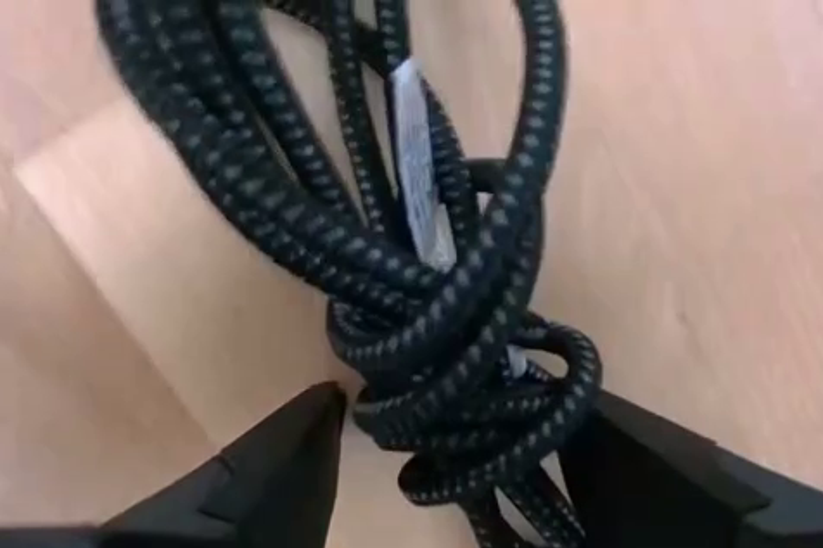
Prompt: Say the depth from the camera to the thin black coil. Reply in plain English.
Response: The thin black coil is at a depth of 8cm.

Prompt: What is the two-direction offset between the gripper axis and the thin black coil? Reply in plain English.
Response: To aim the arm at the thin black coil, jog it 1cm to the left and 3cm up.

